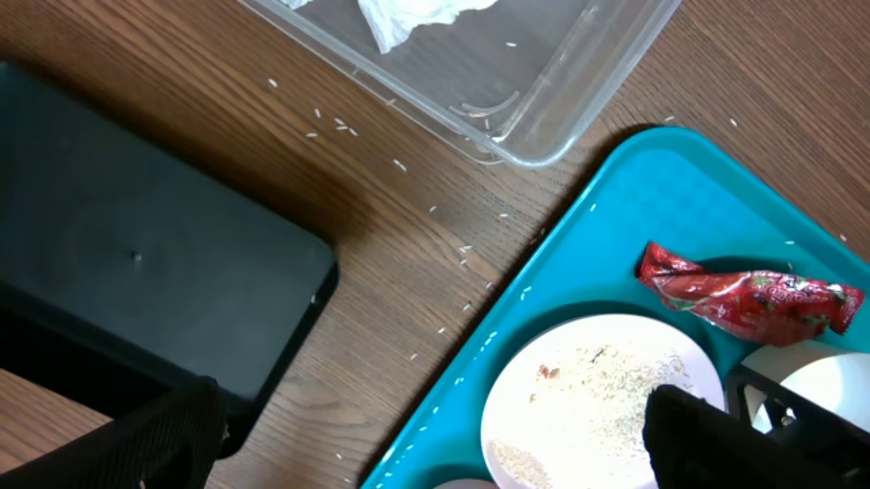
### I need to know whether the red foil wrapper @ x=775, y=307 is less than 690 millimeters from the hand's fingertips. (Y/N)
Y

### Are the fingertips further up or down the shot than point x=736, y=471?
up

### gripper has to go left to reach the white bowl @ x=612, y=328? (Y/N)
N

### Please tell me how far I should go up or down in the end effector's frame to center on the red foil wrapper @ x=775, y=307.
down 99 millimeters

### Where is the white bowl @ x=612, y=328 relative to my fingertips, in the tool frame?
right 129 millimeters, then down 125 millimeters, then forward 193 millimeters

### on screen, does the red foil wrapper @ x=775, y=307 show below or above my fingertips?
above

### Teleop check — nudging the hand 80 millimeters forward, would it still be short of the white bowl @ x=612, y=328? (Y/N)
Y

